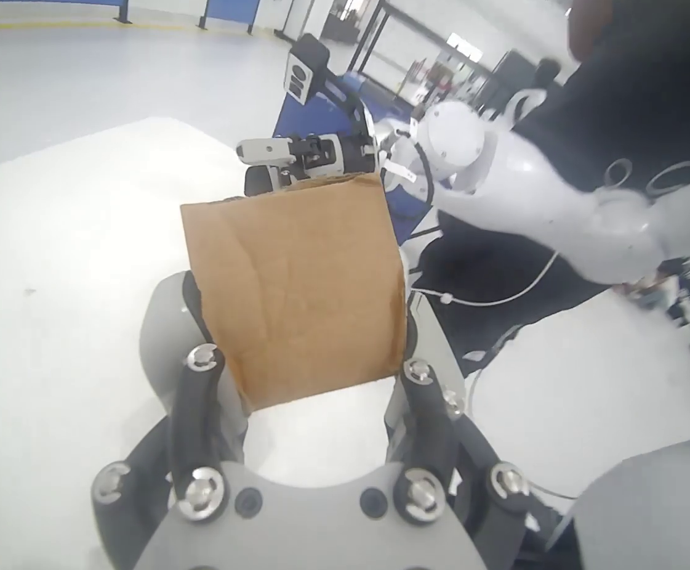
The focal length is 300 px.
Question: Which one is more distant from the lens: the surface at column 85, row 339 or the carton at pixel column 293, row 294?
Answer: the surface at column 85, row 339

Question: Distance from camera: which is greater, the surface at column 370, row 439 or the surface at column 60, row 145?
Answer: the surface at column 60, row 145

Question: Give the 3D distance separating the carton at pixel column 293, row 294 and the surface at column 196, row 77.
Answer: about 335.8cm

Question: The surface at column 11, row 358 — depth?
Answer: about 20.3cm

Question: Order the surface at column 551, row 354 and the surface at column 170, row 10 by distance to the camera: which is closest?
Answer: the surface at column 551, row 354

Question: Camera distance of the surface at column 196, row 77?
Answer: about 254.8cm

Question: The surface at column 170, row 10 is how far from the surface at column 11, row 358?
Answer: about 470.2cm

